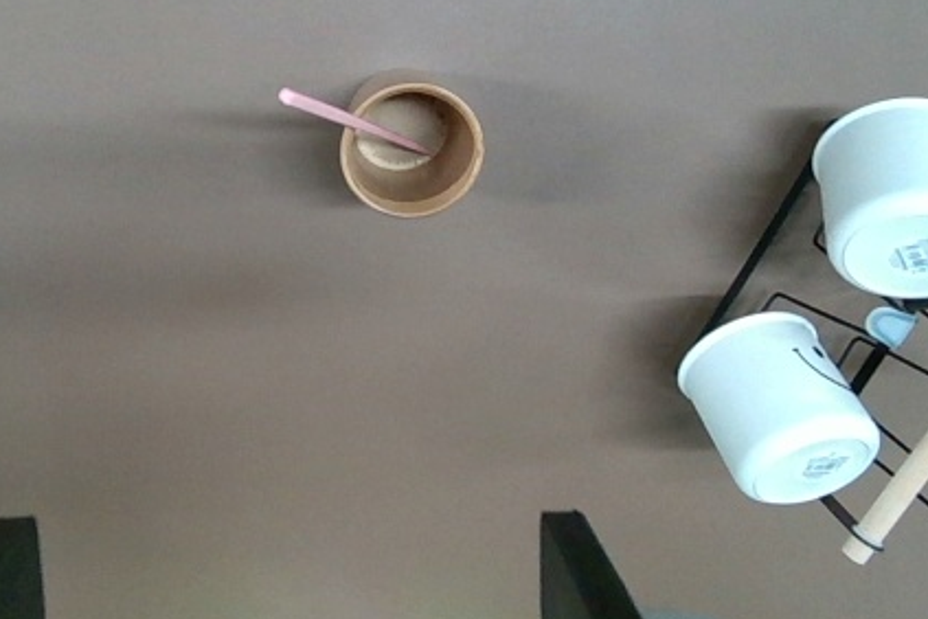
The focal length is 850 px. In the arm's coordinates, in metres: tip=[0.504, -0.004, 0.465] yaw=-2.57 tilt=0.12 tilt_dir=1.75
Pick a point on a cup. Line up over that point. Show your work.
Cup: pixel (795, 435)
Spot straight below the gripper: (353, 177)
Gap right in the picture ≈ 0.255 m
Gap up in the picture ≈ -0.143 m
Picture right, in the arm's axes = (cos(yaw), sin(yaw)) = (cos(-2.57), sin(-2.57)) = (-0.841, -0.541)
Picture up, in the arm's axes = (-sin(yaw), cos(yaw)) = (0.541, -0.841)
Move = gap right · picture right + gap up · picture up = 0.255 · (-0.841, -0.541) + (-0.143) · (0.541, -0.841) = (-0.292, -0.018) m
Goal = tip + move = (0.504, -0.004) + (-0.292, -0.018) = (0.212, -0.022) m
Distance to move = √((-0.292)² + (-0.018)²) = 0.293 m
Lined up to begin with (within 0.02 m)? 0.293 ≥ 0.02, so no
